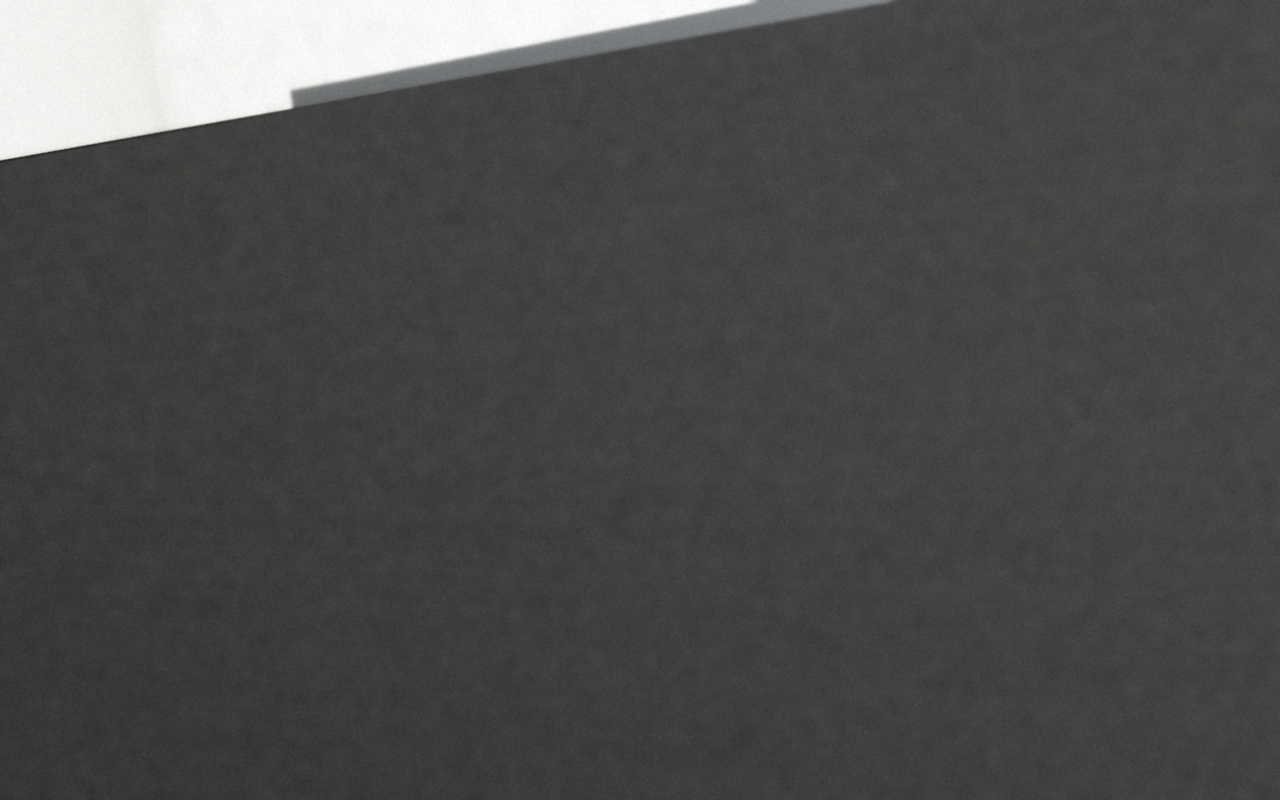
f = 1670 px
Prompt: How far is it from the point at (1245, 162) over to the point at (874, 355)? In metres, please.
Response: 0.035 m

Prompt: What's the distance to the point at (1016, 227) from the camera position? In metres, please.
Response: 0.138 m

Prompt: How far away from the viewer does the point at (1137, 239) sit? In metres, please.
Response: 0.133 m

